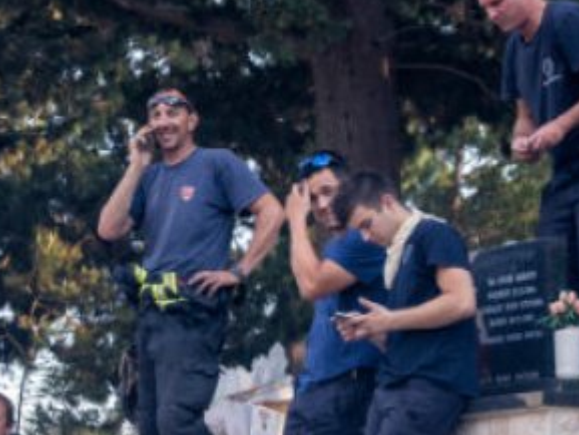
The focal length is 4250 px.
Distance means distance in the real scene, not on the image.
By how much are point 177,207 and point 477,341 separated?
2567 mm

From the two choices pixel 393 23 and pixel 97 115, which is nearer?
pixel 393 23

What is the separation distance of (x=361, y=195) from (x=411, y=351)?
0.65m

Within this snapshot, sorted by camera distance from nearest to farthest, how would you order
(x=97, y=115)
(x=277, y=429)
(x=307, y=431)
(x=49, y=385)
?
(x=307, y=431) < (x=277, y=429) < (x=49, y=385) < (x=97, y=115)

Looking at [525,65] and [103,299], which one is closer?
[525,65]

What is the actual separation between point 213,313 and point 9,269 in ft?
115

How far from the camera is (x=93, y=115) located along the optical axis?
46603mm

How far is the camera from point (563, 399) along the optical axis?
16.9 m

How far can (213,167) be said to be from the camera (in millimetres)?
19466

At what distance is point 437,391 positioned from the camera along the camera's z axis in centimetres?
1663

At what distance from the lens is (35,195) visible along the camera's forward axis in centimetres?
5152

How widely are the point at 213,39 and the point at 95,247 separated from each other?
17891 mm

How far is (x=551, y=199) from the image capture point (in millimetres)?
17931

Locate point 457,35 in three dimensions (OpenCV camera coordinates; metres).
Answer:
(1.36, -1.48, 34.57)

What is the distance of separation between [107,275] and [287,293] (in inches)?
218

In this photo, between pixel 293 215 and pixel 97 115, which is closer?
pixel 293 215

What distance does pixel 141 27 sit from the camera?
32465 mm

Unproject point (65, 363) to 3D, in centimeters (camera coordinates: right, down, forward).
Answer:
(-228, 148, 4308)

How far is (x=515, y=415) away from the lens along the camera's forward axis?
56.0 feet

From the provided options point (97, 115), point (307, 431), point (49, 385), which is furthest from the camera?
point (97, 115)

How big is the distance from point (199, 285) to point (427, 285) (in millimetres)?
2491

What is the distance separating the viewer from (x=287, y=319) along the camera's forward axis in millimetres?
45476

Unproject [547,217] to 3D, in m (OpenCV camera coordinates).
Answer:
(1.09, 0.00, 17.94)
